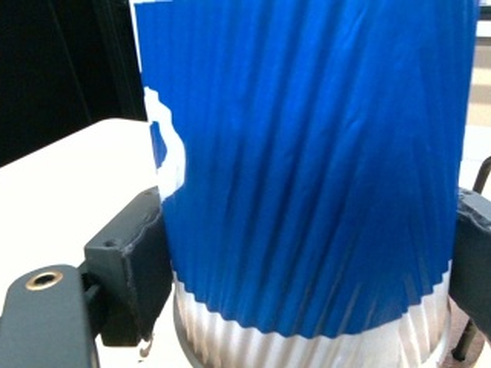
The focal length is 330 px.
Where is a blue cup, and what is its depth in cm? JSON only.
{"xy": [306, 167], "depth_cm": 5.0}
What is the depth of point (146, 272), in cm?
7.1
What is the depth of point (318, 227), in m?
0.054
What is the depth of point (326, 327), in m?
0.061
